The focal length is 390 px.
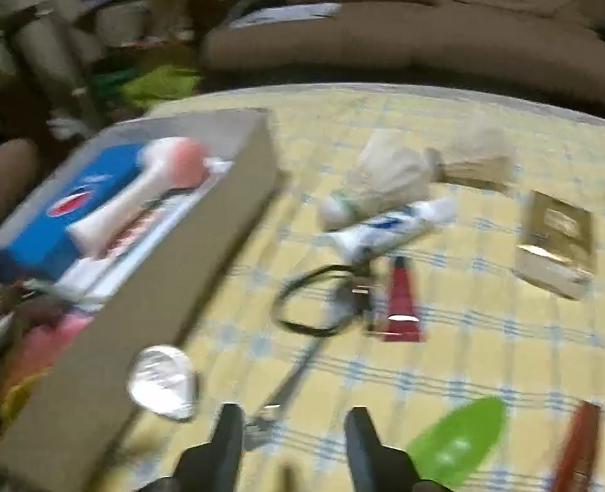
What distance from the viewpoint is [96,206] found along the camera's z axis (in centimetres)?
28.3

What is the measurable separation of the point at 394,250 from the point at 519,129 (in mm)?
246

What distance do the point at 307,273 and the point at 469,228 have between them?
12.3 cm

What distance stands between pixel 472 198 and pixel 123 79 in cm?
162.6

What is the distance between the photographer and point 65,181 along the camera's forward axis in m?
0.325

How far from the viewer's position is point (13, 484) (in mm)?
168

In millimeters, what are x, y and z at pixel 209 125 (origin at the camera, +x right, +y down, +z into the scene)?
(-80, -110, 329)

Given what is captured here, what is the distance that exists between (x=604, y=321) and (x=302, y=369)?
0.195m

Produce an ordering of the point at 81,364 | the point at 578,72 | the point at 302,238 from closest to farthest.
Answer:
the point at 81,364 < the point at 302,238 < the point at 578,72

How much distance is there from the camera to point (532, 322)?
20.0 centimetres

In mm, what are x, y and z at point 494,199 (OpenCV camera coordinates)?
(154, -43, 286)

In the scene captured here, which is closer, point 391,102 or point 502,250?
point 502,250

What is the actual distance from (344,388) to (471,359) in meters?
0.072

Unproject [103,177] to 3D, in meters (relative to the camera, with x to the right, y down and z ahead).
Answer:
(-0.175, -0.067, 0.311)

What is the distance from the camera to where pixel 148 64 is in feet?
4.113

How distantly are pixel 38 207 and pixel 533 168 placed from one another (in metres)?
0.458

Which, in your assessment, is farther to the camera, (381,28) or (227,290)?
(381,28)

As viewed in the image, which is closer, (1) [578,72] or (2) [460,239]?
(2) [460,239]

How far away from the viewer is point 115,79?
1.474 metres

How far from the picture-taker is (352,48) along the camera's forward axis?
88.0 centimetres

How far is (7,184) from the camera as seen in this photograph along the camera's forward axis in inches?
28.26

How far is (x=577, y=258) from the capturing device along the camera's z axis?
0.655 feet

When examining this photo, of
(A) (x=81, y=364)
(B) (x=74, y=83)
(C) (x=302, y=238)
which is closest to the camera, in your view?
(A) (x=81, y=364)
